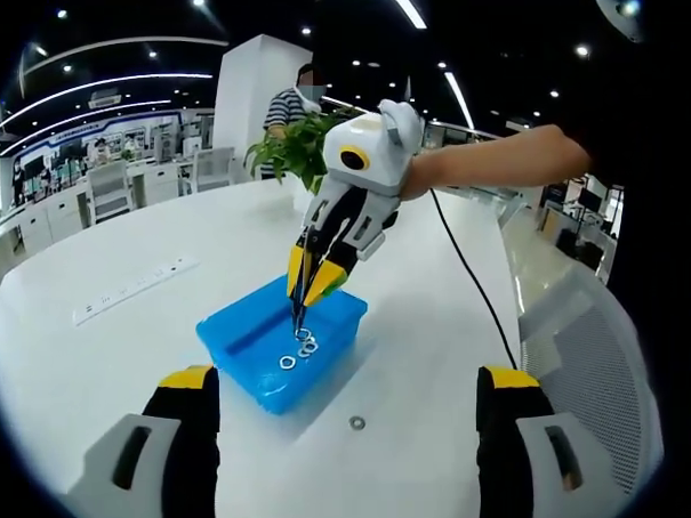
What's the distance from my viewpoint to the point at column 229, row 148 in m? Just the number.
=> 2.20
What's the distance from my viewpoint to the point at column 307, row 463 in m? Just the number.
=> 0.15
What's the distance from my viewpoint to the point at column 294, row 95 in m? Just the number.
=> 1.33
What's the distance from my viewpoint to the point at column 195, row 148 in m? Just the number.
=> 2.60
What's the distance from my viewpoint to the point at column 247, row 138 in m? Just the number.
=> 2.63
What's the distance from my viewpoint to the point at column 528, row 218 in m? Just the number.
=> 4.66
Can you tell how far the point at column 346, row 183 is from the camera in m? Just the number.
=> 0.24
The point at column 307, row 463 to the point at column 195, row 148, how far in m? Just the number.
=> 3.59
